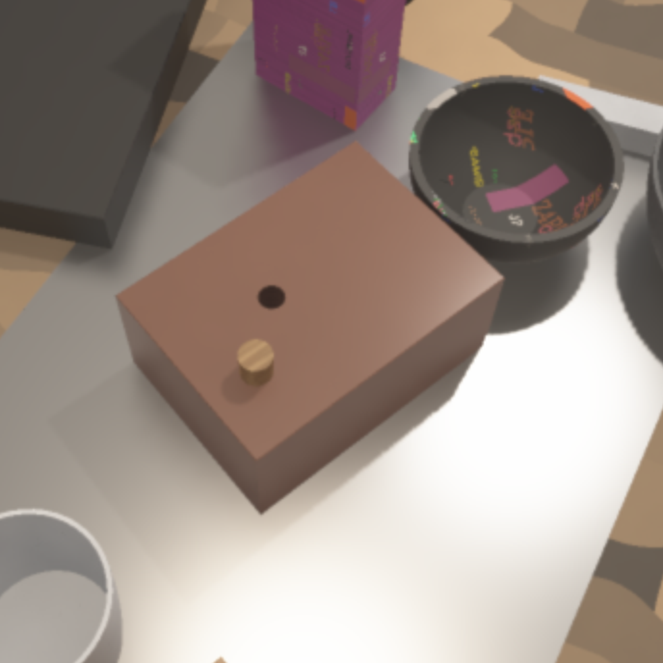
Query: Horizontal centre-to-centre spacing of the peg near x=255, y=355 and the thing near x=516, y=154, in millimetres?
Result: 181 mm
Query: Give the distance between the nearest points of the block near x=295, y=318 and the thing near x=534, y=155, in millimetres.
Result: 10 mm
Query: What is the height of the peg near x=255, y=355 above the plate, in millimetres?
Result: 14 mm
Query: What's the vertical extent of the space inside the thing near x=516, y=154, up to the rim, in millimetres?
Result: 49 mm
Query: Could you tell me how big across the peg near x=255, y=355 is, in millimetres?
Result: 15 mm
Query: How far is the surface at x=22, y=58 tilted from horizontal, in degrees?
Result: 0 degrees
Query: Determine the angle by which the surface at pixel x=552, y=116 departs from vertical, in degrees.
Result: 14 degrees
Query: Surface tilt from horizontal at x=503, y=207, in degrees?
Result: 0 degrees
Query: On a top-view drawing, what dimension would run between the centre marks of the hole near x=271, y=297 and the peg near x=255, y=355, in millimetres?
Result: 38 mm
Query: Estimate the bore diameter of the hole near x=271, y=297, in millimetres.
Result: 13 mm
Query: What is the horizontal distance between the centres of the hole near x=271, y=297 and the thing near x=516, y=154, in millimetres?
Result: 152 mm
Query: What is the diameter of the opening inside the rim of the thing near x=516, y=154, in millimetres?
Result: 98 mm
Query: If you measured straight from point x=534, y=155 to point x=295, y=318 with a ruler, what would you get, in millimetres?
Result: 192 mm
